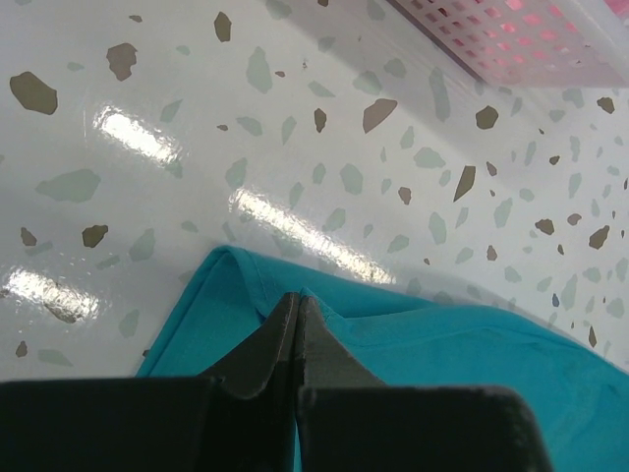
56 centimetres — is the surface at (407, 63) closer than that to the camera?
yes
From where this photo was taken, how far away is the surface at (96, 366) in cm? Roughly is fine. Reply in plain English.
Along the camera's viewing axis, the surface at (96, 366) is 18 centimetres out.
What distance separates the surface at (48, 164) from the camera in cm? Roughly is fine. Reply in plain English.
The surface at (48, 164) is at a depth of 17 centimetres.
How much is the distance from the surface at (31, 199) to the surface at (96, 366) in cm? Roughly is fine. Reply in plain English.
The direct distance between the surface at (31, 199) and the surface at (96, 366) works out to 8 centimetres.
Is the surface at (372, 337) in front of the surface at (595, 308), as seen from the camera?
yes
If I'm looking through this camera, how far away is the surface at (277, 317) in cm? Roughly is fine. Reply in plain English.
The camera is separated from the surface at (277, 317) by 11 centimetres.
how far away is the surface at (277, 317) from the surface at (595, 308)
In cm, please. Roughly is fine. Reply in plain English.
Straight-line distance, the surface at (595, 308) to the surface at (277, 317): 29 centimetres.
